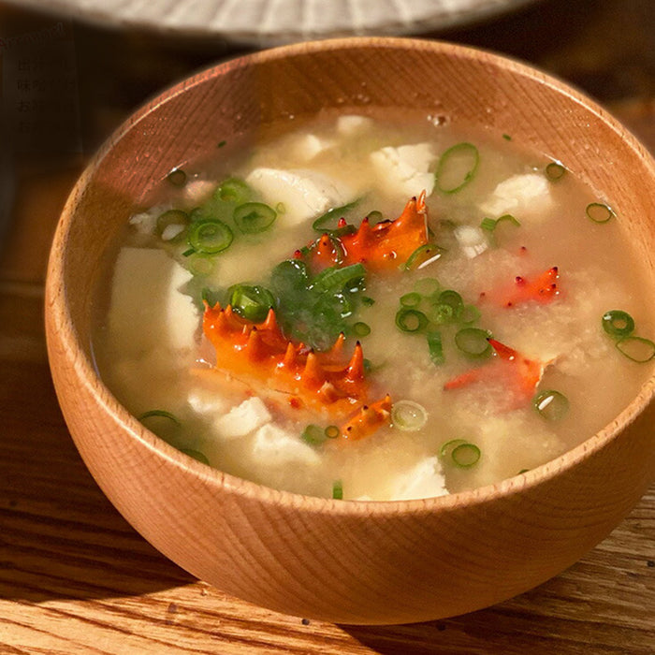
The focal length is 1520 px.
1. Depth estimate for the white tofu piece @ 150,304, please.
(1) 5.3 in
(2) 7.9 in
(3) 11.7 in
(3)
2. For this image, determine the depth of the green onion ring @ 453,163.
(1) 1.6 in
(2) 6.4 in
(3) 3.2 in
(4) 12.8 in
(4)
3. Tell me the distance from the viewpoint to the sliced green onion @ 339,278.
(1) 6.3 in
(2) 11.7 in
(2)
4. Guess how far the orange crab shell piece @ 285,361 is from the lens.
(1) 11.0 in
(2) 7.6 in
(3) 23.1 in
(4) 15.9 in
(1)
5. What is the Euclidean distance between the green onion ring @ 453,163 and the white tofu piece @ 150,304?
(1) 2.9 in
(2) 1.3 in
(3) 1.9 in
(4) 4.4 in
(1)
